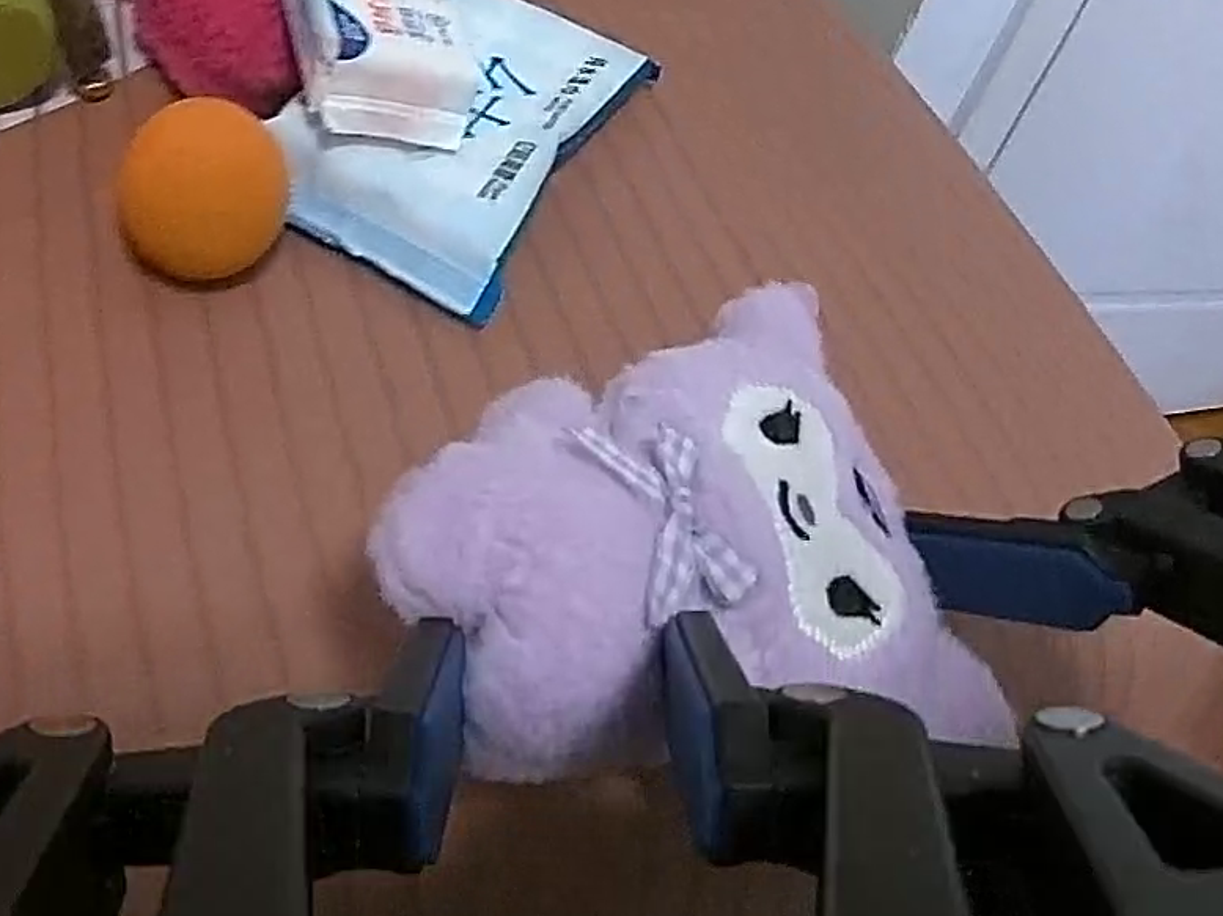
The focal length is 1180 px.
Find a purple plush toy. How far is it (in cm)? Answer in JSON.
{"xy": [720, 478], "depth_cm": 18.1}
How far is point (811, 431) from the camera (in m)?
0.20
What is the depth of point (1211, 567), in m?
0.17
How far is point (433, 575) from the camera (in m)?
0.16
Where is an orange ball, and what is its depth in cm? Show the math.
Pixel: (206, 173)
Opposite edges: (201, 98), (201, 282)
Span in the image = 282 − 98 = 184 px
Physical span ≈ 4.2 cm
Depth = focal length × physical span / span in the image = 1180 × 4.2 / 184 = 26.9 cm
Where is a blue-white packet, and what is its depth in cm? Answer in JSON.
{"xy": [442, 223], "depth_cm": 27.9}
